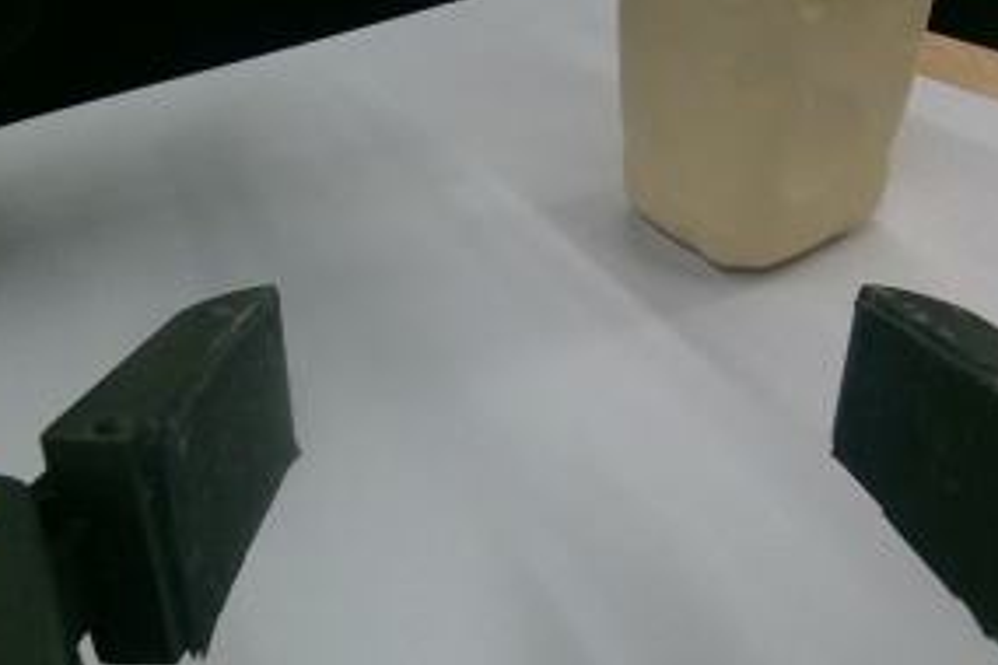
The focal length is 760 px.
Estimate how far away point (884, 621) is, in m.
0.180
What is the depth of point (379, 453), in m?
0.238
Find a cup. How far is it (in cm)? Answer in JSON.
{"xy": [775, 89], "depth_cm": 23.2}
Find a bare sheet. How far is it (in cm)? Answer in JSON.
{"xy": [537, 519], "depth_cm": 21.3}
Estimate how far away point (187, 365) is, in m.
0.081
